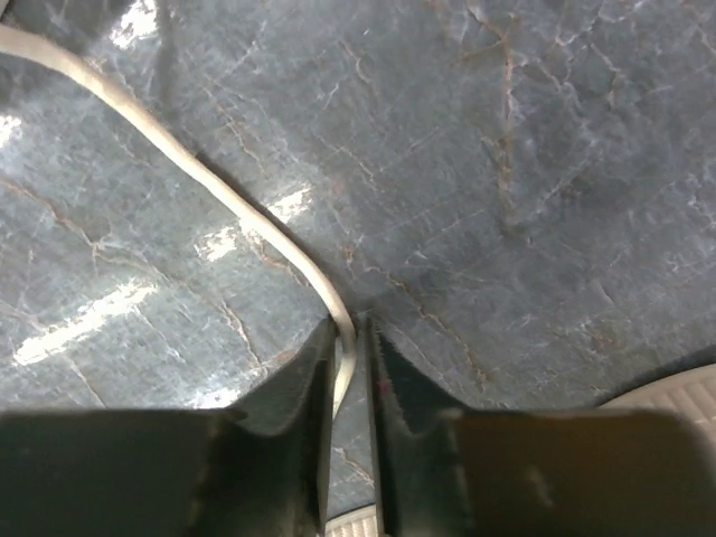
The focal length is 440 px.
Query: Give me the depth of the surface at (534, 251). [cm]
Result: 13.5
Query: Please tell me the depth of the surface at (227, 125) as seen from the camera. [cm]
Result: 12.5
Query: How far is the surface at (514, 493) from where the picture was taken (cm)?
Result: 3.1
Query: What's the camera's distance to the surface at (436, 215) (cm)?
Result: 13.3
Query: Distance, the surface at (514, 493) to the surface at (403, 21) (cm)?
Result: 11.2
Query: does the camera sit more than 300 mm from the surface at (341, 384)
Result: nope
